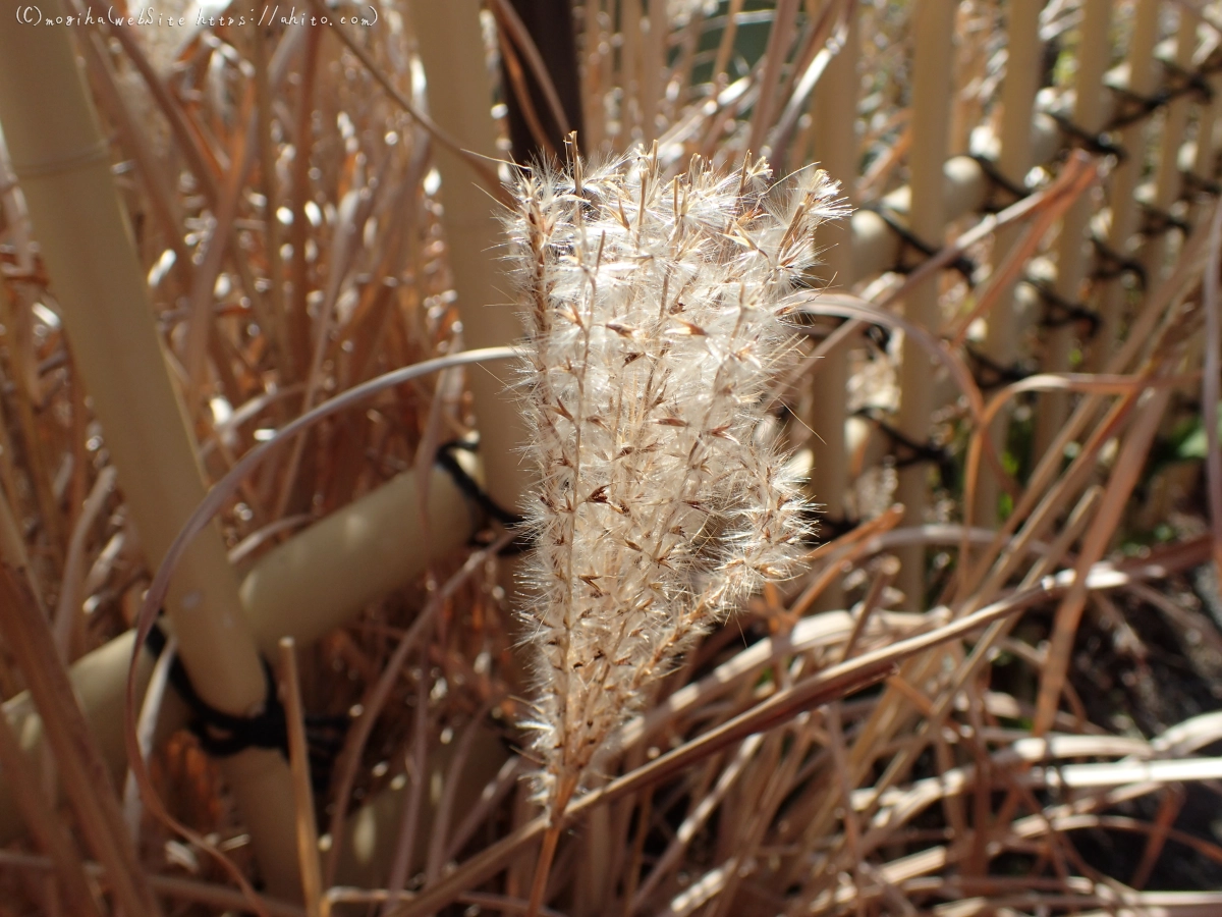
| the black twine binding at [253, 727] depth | 23 inches |
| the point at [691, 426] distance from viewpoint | 15 inches |
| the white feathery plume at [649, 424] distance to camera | 15 inches |
